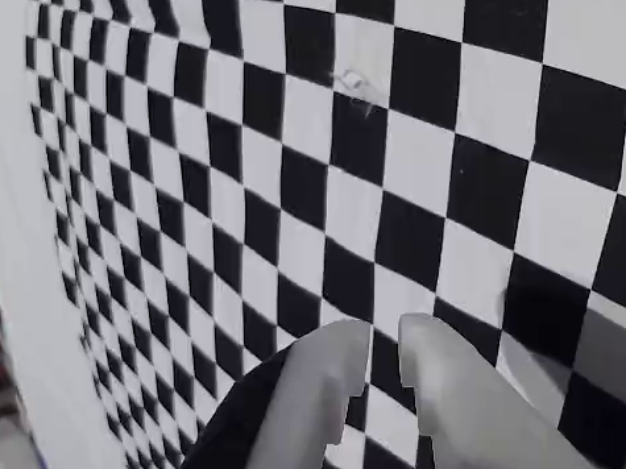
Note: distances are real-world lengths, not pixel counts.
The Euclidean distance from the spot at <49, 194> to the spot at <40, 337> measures 0.175 metres.
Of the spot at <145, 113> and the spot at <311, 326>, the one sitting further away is the spot at <145, 113>.
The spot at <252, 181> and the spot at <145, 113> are 0.071 metres apart.
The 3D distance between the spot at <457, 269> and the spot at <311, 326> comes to 0.065 metres.
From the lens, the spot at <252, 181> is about 0.223 metres away.
